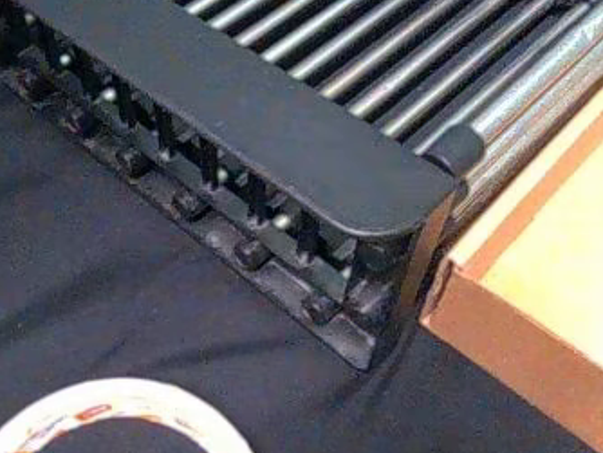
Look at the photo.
Operator: how far away is the spot at (289,342) from the camera in this shot
Measure in mm. Roughly is fine.
Robot: 244 millimeters
Operator: Range to the spot at (204,35), in mm? Roughly is fine.
Robot: 204 millimeters
Operator: closest to cam between the spot at (560,394) and the spot at (441,89)?
Robot: the spot at (560,394)
